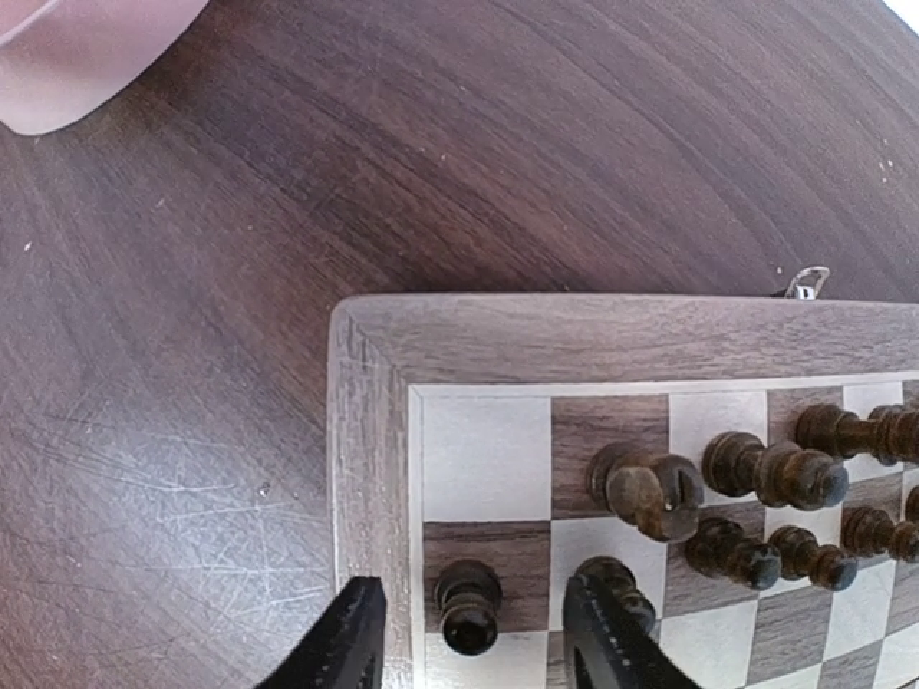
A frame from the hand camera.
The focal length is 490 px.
<question>Compute the lateral displacement of the dark pawn @ (830, 570) from the center of the fingertips.
a. right 85 millimetres
b. left 85 millimetres</question>
<answer>a</answer>
<question>In 3D, how far are the fingertips from the chessboard @ (474, 405)?
a. 15 millimetres
b. 45 millimetres
c. 21 millimetres
d. 31 millimetres</question>
<answer>b</answer>
